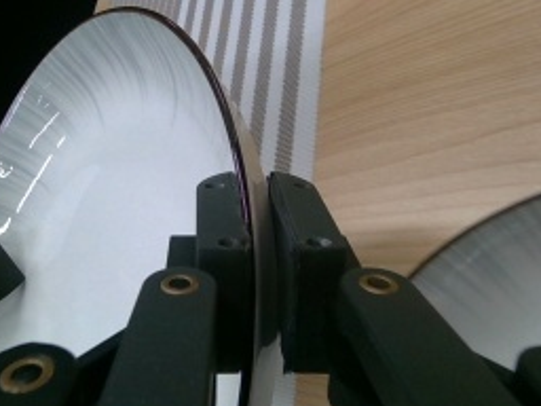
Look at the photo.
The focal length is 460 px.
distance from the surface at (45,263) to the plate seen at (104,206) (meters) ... 0.04
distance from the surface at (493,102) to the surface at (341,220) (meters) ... 0.08
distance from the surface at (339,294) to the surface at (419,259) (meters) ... 0.13
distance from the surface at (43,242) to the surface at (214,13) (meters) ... 0.23
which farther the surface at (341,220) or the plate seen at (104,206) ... surface at (341,220)
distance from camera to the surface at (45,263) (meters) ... 0.19
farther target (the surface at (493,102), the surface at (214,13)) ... surface at (214,13)
